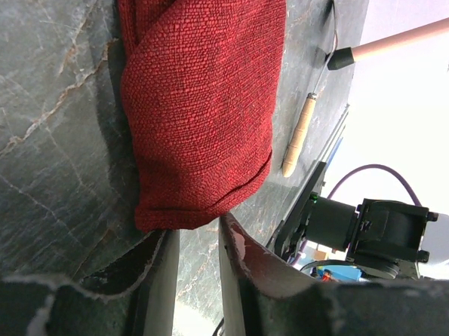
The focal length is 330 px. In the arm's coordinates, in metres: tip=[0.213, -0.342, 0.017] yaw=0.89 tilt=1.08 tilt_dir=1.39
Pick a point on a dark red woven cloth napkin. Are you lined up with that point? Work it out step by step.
Dark red woven cloth napkin: pixel (204, 40)
Spot straight below the gripper: (176, 211)
Gap right in the image: about -0.022 m, after correcting for the viewing angle (in raw pixels, the point is right of the landing spot)
Gap up in the image: about 0.077 m
Image right, in the arm's axes = (cos(yaw), sin(yaw)) = (cos(0.89), sin(0.89)) = (0.629, 0.777)
Image up, in the arm's axes = (-sin(yaw), cos(yaw)) = (-0.777, 0.629)
Move = gap right * image right + gap up * image up = -0.022 * (0.629, 0.777) + 0.077 * (-0.777, 0.629) = (-0.074, 0.031) m
Goal = tip + move = (0.213, -0.342) + (-0.074, 0.031) = (0.139, -0.311) m
Distance to move = sqrt((-0.074)^2 + 0.031^2) = 0.080 m
Lined up (within 0.02 m)? 0.080 >= 0.02, so no
